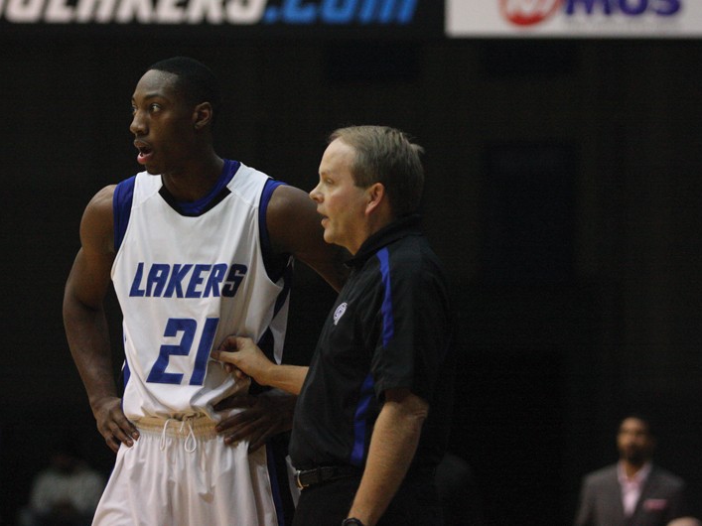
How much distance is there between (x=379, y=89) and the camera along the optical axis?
61.4 feet

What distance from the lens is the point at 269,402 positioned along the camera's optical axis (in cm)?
643

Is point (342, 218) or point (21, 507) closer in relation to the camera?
point (342, 218)

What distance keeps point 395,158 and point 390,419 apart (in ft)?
2.12

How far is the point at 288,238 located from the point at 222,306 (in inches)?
10.5

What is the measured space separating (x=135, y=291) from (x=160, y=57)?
468 inches

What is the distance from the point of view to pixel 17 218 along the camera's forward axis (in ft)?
62.6

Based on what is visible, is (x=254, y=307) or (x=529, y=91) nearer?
(x=254, y=307)

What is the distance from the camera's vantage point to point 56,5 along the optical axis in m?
13.0

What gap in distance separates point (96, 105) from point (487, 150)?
2829mm

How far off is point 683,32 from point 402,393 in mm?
8501

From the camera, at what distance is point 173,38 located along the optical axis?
13.1 meters

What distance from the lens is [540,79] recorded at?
18821 mm

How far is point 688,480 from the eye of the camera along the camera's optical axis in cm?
1877

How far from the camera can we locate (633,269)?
741 inches

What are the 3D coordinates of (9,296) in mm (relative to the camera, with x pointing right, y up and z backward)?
(-2493, -243, -19138)

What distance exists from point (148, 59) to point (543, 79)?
2.84 metres

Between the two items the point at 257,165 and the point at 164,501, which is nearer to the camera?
the point at 164,501

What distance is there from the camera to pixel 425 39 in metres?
12.9

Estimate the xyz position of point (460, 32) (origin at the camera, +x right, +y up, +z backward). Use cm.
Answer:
(54, 115, -1304)

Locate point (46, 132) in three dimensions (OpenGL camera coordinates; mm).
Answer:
(-2225, 953, -19137)
